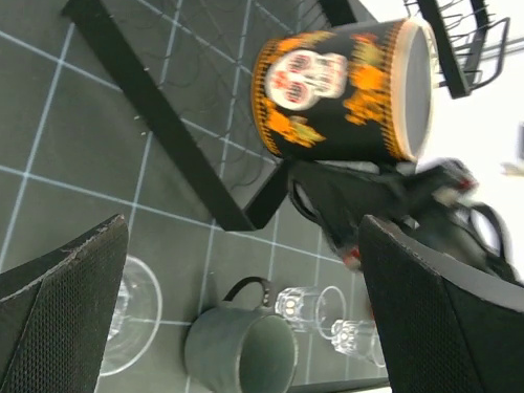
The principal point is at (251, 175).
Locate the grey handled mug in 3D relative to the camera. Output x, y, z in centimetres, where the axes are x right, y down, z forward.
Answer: (-1.7, 16.2, 37.7)
